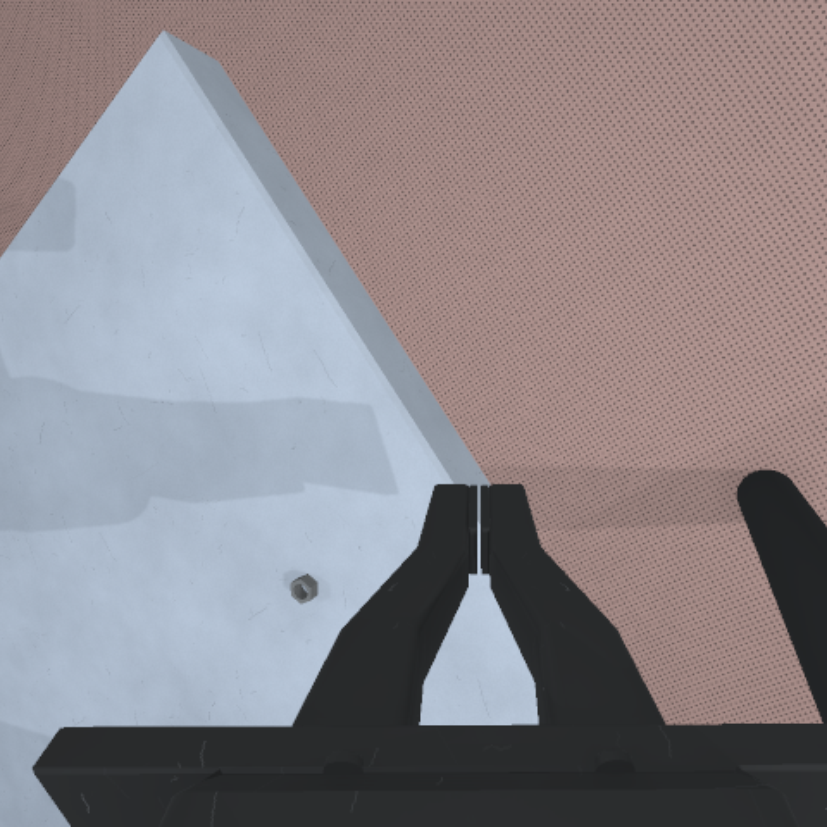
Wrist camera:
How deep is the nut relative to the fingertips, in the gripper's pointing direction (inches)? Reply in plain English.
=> The fingertips would draw even with the nut after a forward move of 2.1 inches.
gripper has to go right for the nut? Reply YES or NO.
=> NO.
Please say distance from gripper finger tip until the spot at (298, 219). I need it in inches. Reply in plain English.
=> From the end effector fingertips to the spot at (298, 219) it is 5.5 inches.
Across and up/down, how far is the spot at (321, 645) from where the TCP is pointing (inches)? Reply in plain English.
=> In the plane perpendicular to the gripper's axis, the tool must move to align with the spot at (321, 645) by 2.6 inches to the left and 4.2 inches down.
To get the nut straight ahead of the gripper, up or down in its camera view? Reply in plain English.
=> Pointing the TCP at the nut means moving it in the image down.
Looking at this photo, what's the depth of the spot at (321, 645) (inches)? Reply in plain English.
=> From the lens, the spot at (321, 645) is about 8.7 inches away.
